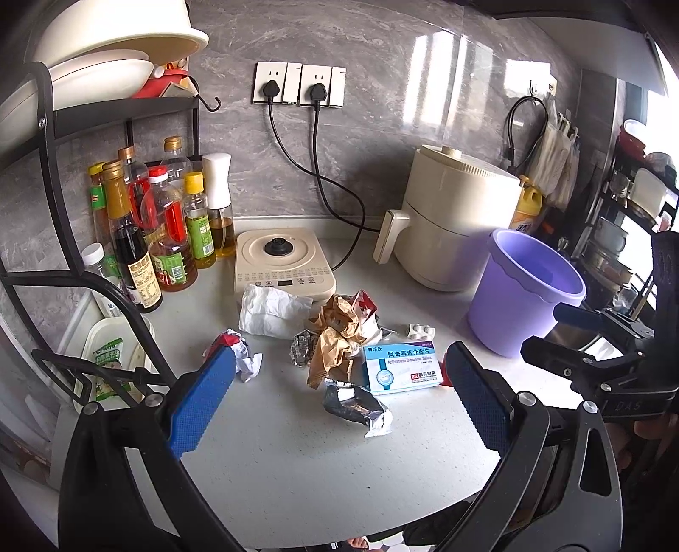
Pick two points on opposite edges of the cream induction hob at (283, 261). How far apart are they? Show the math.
True size ≈ 17.9 cm
Edges: (235, 254), (330, 269)
Size in the image = √((330 − 235)² + (269 − 254)²) = 96 px
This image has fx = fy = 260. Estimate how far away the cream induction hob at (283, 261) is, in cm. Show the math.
Depth = focal length × true size / size in the image = 260 × 17.9 / 96 = 48.5 cm
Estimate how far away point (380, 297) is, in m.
0.460
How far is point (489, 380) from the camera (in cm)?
7.8
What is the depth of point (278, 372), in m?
0.314
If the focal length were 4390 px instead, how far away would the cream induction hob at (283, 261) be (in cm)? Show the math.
Depth = focal length × true size / size in the image = 4390 × 17.9 / 96 = 818.6 cm
